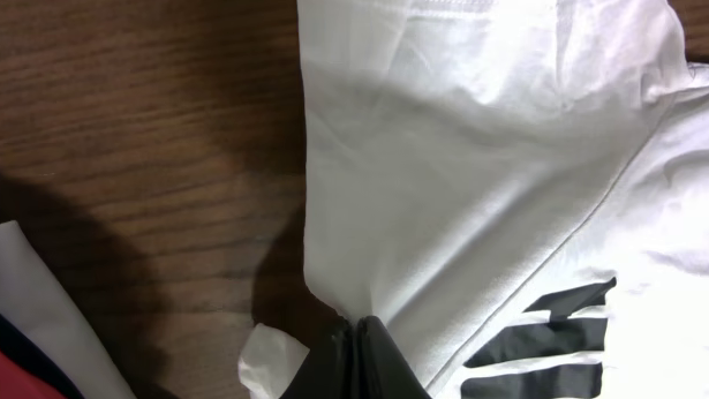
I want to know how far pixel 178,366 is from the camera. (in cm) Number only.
18.8
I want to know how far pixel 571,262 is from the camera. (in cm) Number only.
19.5
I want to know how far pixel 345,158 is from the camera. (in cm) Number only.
17.9
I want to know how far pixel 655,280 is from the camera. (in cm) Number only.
20.3
